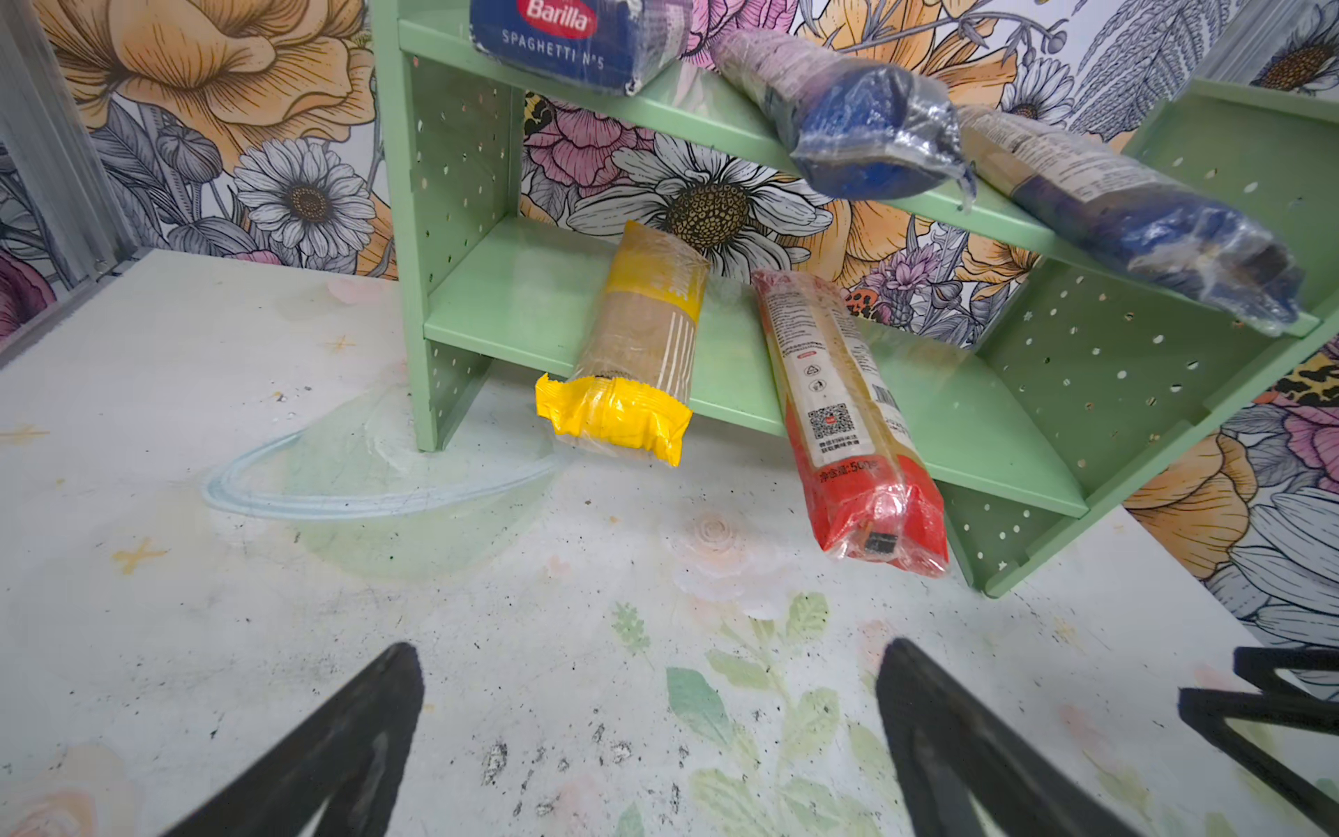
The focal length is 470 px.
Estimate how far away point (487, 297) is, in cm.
34.2
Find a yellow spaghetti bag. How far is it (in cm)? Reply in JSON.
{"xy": [621, 405], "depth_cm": 24.0}
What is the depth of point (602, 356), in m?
0.263
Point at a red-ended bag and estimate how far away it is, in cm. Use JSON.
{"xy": [872, 495], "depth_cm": 24.4}
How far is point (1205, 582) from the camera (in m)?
0.560
